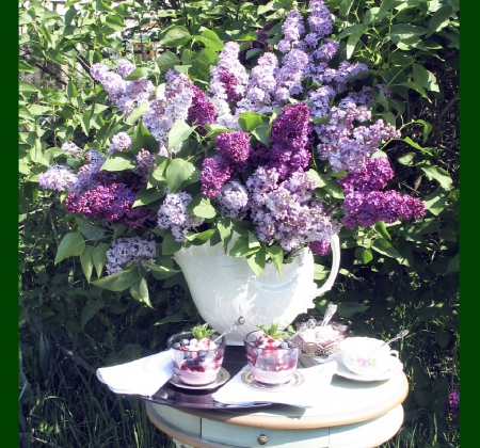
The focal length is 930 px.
Input: Quick one: is the dark purple lilac cluster at (111, 200) under 0.21 m wide?
Output: yes
Input: Grasp planning: width of the glass bowl with berries at (196, 355)? [meters]
Output: roughly 0.1 m
Input: length the folded cloth napkin at (280, 396) please
[meters]
Output: roughly 0.2 m
